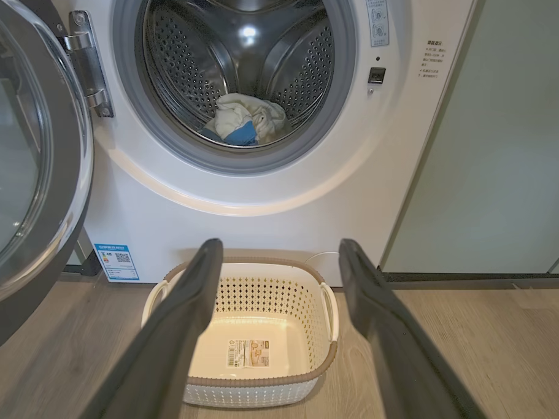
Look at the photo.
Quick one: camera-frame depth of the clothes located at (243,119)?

60.9 centimetres, roughly.

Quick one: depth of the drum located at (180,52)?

65.9 centimetres, roughly.

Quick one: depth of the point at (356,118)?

46.1 centimetres, roughly.

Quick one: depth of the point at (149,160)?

49.8 centimetres, roughly.

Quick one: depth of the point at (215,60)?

69.1 centimetres, roughly.

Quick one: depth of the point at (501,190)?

52.9 centimetres, roughly.

